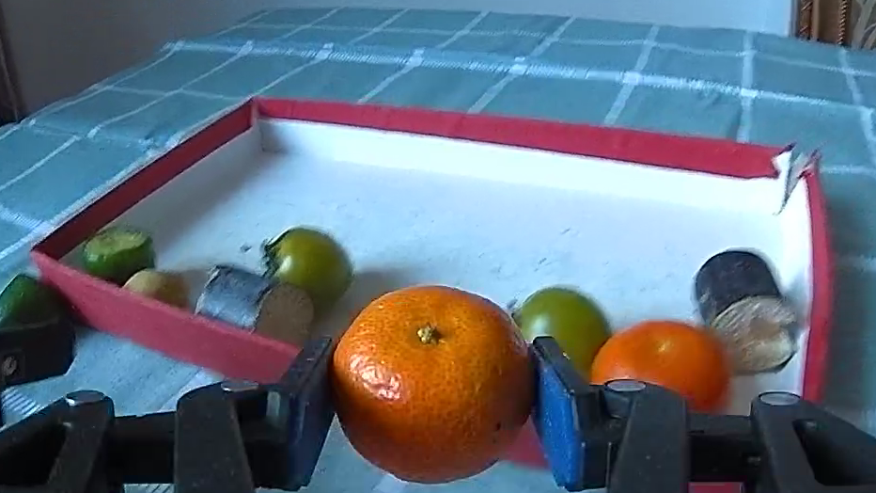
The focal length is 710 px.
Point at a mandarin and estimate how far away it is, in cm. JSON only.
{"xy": [430, 381], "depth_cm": 11.3}
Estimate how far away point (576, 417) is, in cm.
9.4
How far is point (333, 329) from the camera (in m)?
0.273
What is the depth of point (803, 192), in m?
0.293
